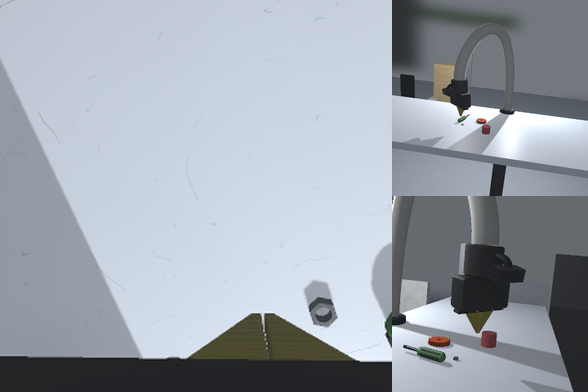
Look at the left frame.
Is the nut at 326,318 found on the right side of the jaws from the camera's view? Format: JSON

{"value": true}

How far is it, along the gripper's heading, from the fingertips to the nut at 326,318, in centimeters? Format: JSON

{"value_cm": 5.8}

